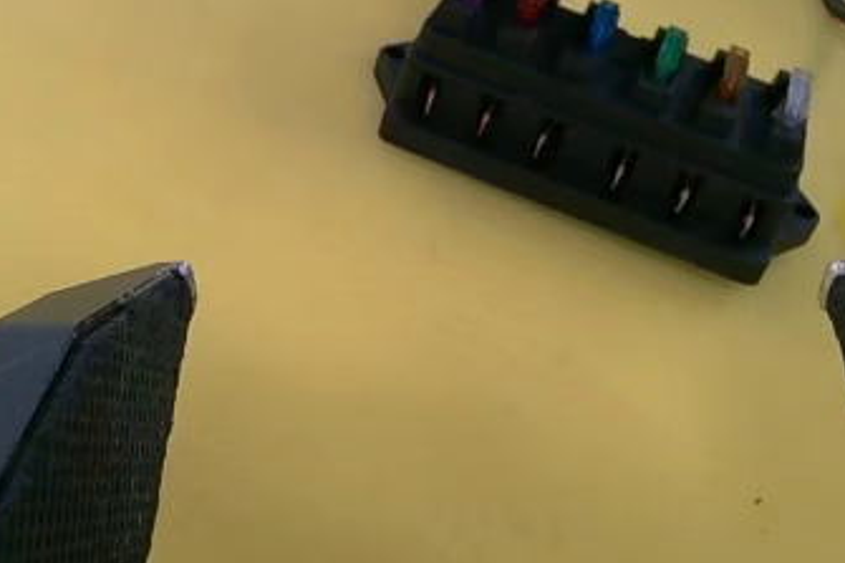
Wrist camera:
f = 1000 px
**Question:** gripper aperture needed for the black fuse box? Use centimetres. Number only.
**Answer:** 4.5

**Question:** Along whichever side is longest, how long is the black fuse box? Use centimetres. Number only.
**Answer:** 9.3

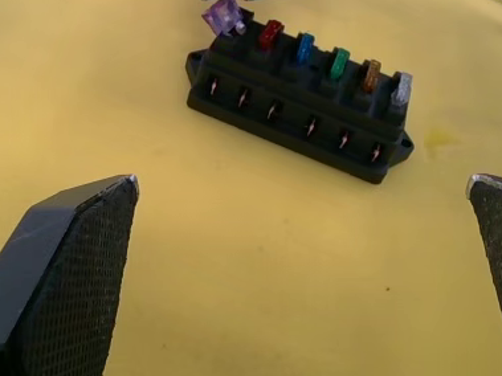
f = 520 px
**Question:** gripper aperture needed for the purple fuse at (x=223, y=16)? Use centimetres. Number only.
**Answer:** 1.5

